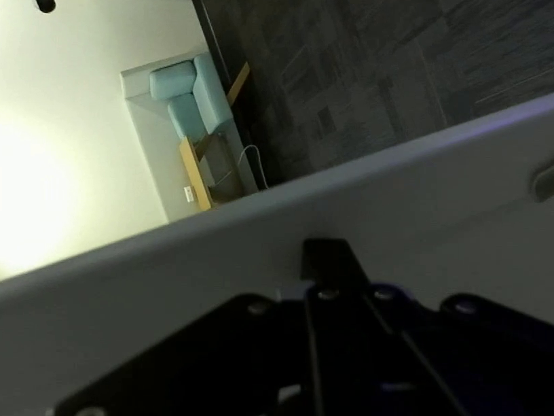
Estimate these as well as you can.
<question>depth check: the spot at pixel (x=424, y=120) beyond the spot at pixel (x=462, y=230)? True or false?</question>
<answer>true</answer>
<question>how far is it the spot at pixel (x=462, y=230) to the spot at pixel (x=424, y=120)</question>
<answer>~2.07 metres</answer>
<question>Check the photo: how much farther is the spot at pixel (x=220, y=115) than the spot at pixel (x=110, y=404)?</question>
<answer>~3.41 metres</answer>
